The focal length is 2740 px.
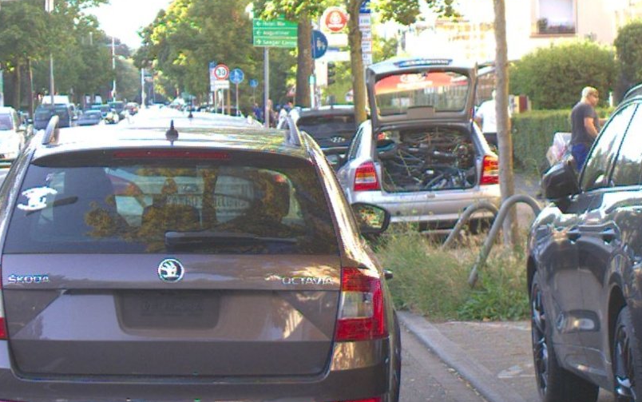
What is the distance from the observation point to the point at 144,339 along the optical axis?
31.1 ft

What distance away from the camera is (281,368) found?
9.49 meters

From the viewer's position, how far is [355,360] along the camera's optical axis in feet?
31.3

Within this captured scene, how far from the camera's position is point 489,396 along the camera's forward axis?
15.0 m

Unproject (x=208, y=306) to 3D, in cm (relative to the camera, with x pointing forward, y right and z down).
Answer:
(938, -38, 36)

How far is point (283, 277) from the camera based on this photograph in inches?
372

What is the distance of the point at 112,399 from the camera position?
939 centimetres

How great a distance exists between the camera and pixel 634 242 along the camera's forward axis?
10.3m

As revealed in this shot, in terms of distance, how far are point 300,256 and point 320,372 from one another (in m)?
0.40

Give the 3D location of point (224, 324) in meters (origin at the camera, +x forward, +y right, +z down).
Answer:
(9.43, -0.33, 0.42)

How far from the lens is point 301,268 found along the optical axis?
9.50 m

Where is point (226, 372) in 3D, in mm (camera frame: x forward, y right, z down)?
(9446, -326, 585)

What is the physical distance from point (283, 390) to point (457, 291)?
10.9 meters

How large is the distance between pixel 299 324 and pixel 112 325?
663 millimetres

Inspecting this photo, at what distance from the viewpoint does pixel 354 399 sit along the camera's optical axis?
947 cm
